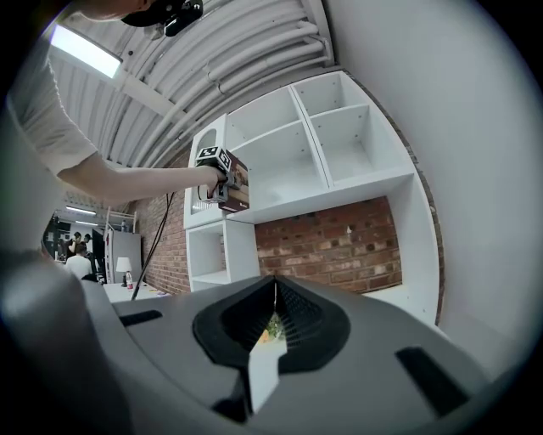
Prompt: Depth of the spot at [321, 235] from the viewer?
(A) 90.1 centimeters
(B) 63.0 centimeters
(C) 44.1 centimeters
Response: B

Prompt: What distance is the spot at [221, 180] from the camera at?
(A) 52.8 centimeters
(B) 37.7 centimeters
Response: B

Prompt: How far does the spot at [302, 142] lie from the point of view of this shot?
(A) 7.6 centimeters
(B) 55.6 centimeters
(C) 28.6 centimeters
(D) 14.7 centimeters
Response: B

